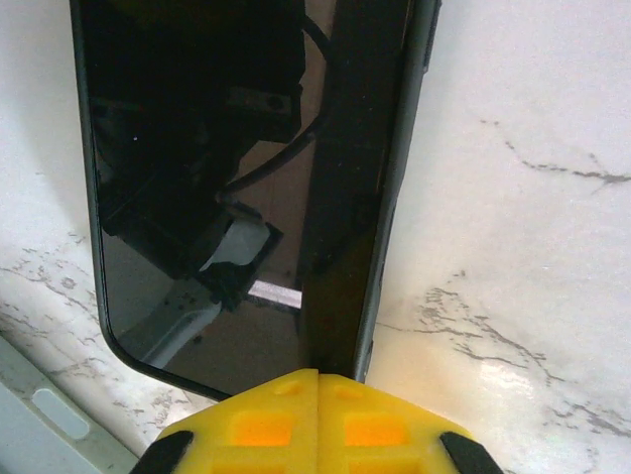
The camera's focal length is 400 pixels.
Question: Of the two, the spot at (305, 249) and the spot at (91, 362), which is closest to the camera?
Answer: spot at (305, 249)

Question: Find the distance between the black phone @ (225, 175) and the camera. In centimetres, please.
Answer: 8.7

Question: The spot at (604, 243) — depth? In centimetres, please.
Answer: 7.2

Question: Report the depth value at the spot at (92, 383). In centimetres, please.
Answer: 13.3

Question: Depth to the spot at (138, 116), please. In centimetres, please.
Answer: 8.8

Question: Which is more close to camera, the spot at (89, 247) or the spot at (357, 379)?
Answer: spot at (357, 379)

Question: Distance between the spot at (604, 243) and the spot at (92, 383) please
In centimetres, please.
Answer: 15.1

